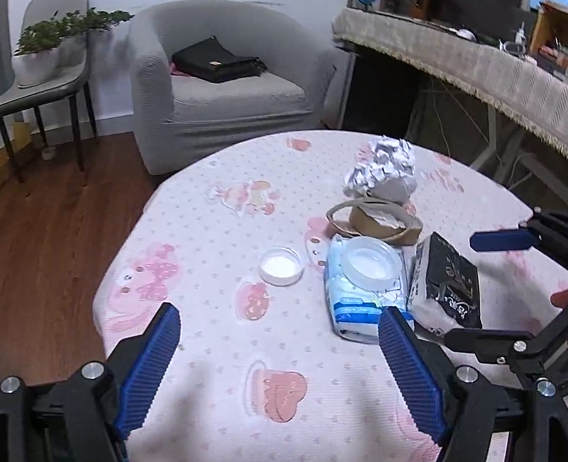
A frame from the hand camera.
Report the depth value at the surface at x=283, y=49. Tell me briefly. The surface at x=283, y=49 sits 1.095 m from the camera.
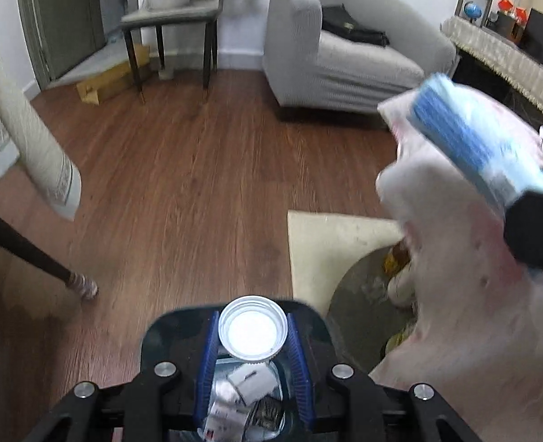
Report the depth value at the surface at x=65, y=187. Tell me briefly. The surface at x=65, y=187 sits 0.310 m from the camera.
